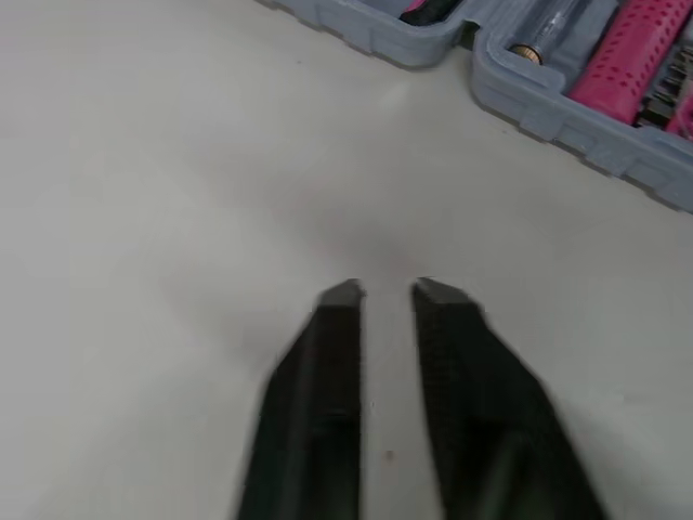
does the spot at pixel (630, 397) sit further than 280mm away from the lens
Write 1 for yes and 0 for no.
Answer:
0
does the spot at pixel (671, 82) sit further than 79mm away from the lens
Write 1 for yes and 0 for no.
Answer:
1
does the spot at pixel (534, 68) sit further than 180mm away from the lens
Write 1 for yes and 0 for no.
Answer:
0
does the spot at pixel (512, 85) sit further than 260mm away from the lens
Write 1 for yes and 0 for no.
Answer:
0
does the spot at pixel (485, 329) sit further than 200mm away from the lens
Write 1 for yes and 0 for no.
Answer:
0
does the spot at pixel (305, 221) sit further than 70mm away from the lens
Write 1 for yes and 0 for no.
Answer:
1
